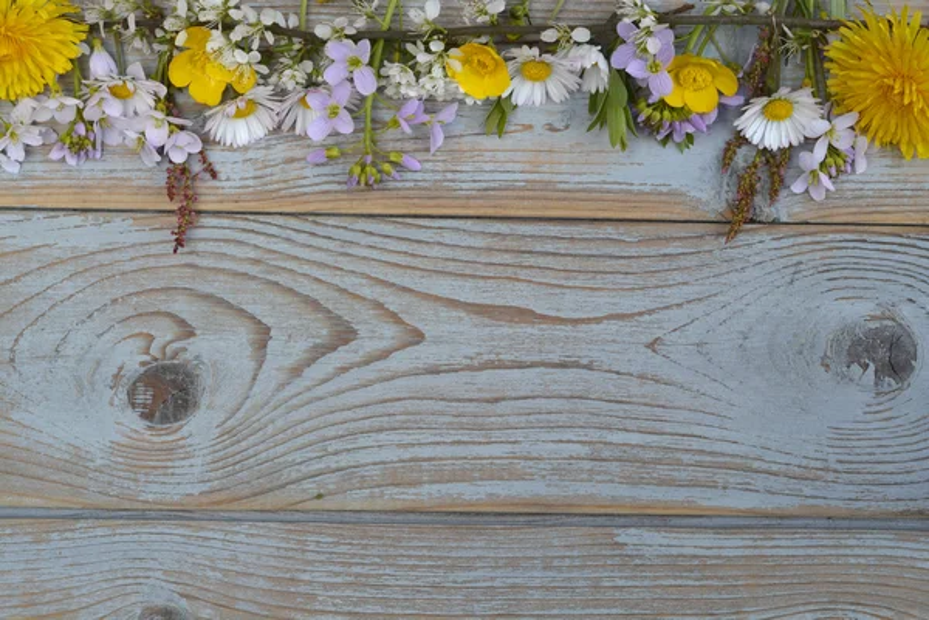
### I'd like the distance from the camera to the white daisy flower @ [781, 118]. (Unit: cm) Just the number.
36.1

### What is the distance between the camera and the purple wildflower @ [637, 44], in cm? Just the number.
34.8

### Please tell me the depth of the wood knot @ [874, 354] as seen from the camera. (Unit: cm) Just the number.
37.6

